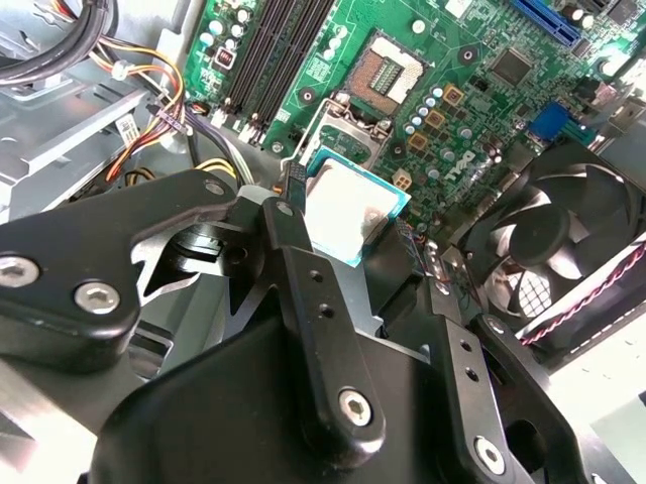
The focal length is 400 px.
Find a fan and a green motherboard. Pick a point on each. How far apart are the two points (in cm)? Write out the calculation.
Fan: at (570, 212), depth: about 20.3 cm
Green motherboard: at (482, 65), depth: about 25.3 cm
Difference in the image plane: about 10.1 cm
Depth difference = 25.3 - 20.3 = 5.0 cm
Distance = sqrt(difference in the image plane^2 + depth difference^2) = sqrt(10.1^2 + 5.0^2) = 11.3 cm
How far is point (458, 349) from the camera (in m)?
0.09
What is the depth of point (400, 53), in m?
0.25
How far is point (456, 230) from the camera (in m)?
0.32
